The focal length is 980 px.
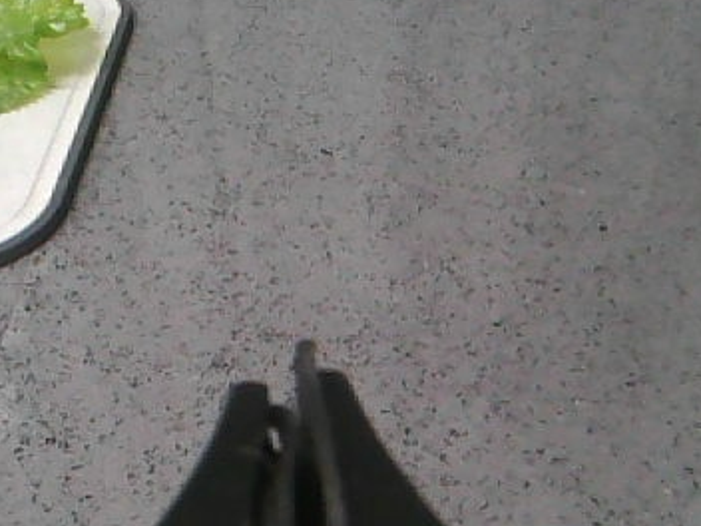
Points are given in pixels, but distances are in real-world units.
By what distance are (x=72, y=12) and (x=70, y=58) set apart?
2.5 cm

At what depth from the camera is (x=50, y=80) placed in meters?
0.48

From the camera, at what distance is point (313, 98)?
0.48 m

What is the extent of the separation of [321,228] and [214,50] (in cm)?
15.5

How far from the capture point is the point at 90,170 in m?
0.44

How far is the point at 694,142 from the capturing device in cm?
44.9

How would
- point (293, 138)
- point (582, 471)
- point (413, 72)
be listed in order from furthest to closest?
point (413, 72) → point (293, 138) → point (582, 471)

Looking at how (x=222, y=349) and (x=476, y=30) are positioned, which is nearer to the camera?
(x=222, y=349)

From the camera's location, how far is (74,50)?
0.50m

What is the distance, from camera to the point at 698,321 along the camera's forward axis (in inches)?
14.62

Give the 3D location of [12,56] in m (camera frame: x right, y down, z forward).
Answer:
(-0.163, -0.099, 0.458)

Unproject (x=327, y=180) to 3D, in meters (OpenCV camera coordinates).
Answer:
(-0.010, -0.036, 0.432)

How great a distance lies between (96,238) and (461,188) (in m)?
0.16

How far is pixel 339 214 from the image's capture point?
41.6cm

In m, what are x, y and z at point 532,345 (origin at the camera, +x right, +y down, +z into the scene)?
(0.065, 0.029, 0.364)

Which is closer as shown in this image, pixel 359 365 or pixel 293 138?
pixel 359 365

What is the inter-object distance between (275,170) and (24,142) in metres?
0.12

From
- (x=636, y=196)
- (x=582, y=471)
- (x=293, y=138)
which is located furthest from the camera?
(x=293, y=138)

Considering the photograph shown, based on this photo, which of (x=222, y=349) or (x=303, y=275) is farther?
(x=303, y=275)

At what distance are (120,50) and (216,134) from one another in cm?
9.4

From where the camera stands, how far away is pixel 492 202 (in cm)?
42.0

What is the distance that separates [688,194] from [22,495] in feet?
0.94

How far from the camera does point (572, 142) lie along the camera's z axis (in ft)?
1.48
